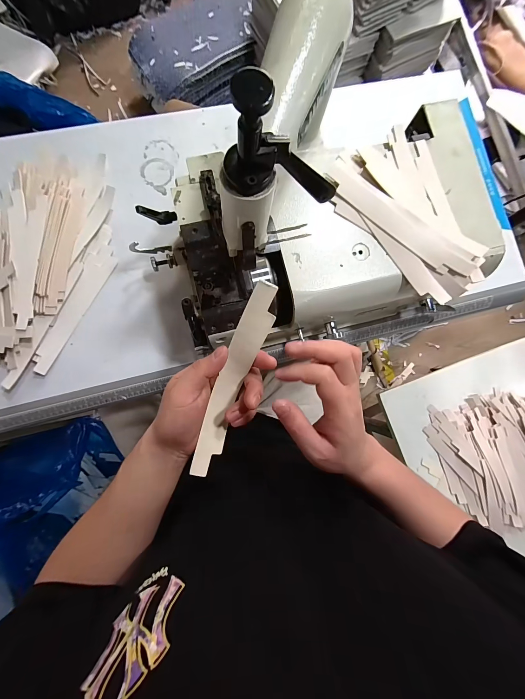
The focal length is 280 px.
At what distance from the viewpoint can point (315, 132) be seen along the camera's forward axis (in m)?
0.391

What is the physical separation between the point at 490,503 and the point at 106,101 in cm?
205.7

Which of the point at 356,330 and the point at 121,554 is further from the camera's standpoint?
the point at 356,330

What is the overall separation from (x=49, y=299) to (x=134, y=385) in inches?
7.62

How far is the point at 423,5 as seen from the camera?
852 millimetres

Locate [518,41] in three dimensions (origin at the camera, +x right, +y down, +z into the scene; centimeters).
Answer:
(113.6, -136.8, 123.6)

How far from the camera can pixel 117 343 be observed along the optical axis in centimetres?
48.7

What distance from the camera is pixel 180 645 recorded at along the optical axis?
0.936 ft

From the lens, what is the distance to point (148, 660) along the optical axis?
0.173 m

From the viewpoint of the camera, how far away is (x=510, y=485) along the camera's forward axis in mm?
674

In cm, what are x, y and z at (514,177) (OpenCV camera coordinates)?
(107.5, -73.6, 118.9)

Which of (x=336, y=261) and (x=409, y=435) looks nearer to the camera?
(x=336, y=261)

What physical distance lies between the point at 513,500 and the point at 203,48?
174.8cm

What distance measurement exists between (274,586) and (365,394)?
1045mm

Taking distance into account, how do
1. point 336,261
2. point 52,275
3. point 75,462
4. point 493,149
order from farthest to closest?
point 493,149 > point 75,462 > point 52,275 > point 336,261

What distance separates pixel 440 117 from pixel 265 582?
26.93 inches

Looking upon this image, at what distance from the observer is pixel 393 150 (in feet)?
1.340

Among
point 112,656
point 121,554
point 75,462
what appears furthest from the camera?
point 75,462

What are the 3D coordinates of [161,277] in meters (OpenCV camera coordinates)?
(-0.176, -0.126, 0.489)

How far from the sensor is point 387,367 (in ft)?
4.108

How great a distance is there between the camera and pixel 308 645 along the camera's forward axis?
302 millimetres

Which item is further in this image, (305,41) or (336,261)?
(336,261)

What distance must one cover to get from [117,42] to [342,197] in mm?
1681
